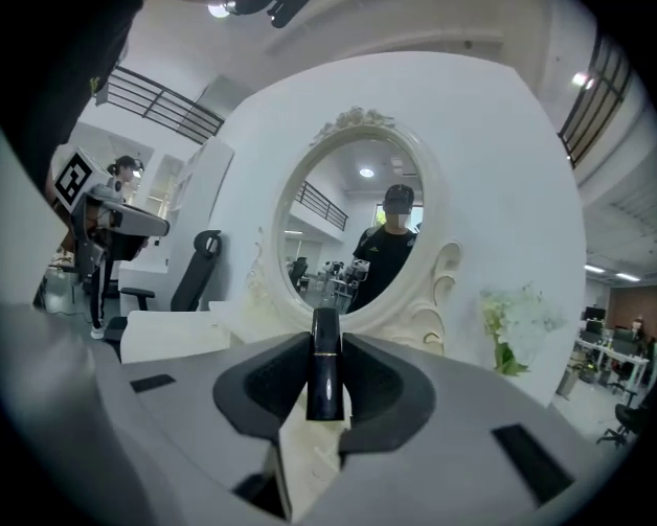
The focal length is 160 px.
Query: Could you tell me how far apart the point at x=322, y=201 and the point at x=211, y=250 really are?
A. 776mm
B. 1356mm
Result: A
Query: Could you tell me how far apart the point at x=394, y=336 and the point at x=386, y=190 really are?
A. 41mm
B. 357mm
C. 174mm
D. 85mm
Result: B
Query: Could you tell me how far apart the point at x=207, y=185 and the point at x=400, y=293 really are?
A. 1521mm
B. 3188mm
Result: A
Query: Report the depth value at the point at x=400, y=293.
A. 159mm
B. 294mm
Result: B
